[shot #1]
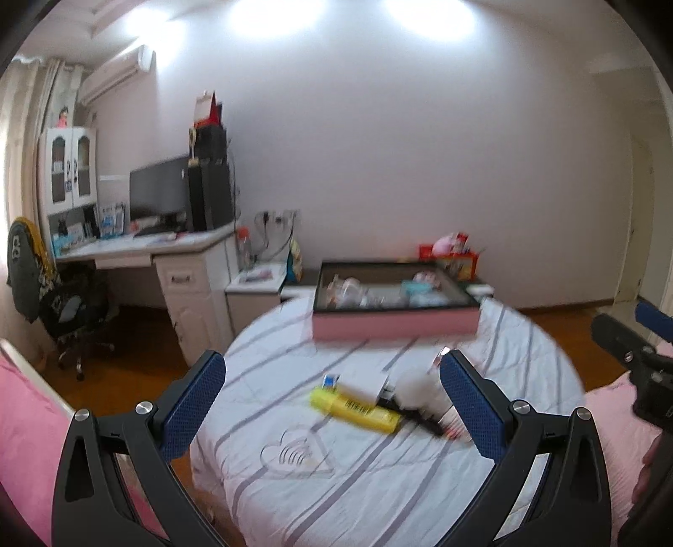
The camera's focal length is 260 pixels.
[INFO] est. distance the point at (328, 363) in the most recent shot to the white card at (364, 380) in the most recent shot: 0.09m
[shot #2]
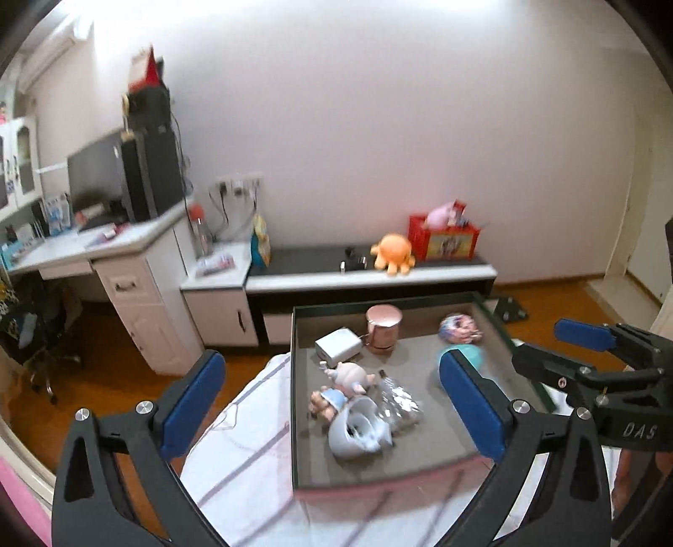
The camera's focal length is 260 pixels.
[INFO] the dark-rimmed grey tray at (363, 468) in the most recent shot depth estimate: 0.20m
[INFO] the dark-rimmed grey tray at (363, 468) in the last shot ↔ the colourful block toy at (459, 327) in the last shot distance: 0.24m
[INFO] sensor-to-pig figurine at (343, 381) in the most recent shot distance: 0.26m
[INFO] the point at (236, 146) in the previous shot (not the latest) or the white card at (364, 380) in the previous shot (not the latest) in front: The white card at (364, 380) in the previous shot (not the latest)
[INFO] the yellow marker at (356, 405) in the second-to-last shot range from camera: 0.25m
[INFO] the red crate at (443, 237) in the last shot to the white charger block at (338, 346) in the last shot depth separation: 0.82m
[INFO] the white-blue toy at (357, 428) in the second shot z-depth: 0.21m
